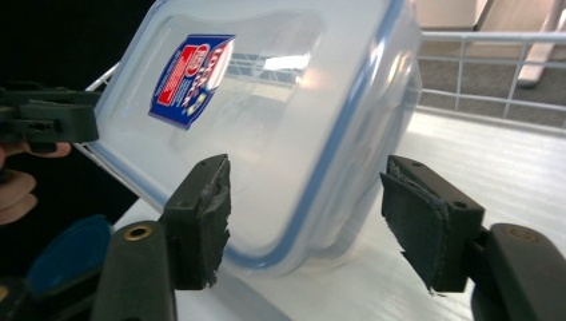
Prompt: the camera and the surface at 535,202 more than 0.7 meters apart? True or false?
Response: false

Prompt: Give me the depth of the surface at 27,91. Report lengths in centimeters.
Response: roughly 22.0 centimeters

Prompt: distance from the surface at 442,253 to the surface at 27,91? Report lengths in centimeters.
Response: roughly 28.7 centimeters

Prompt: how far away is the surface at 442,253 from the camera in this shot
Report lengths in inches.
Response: roughly 2.9 inches

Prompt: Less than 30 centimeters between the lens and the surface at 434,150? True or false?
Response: false

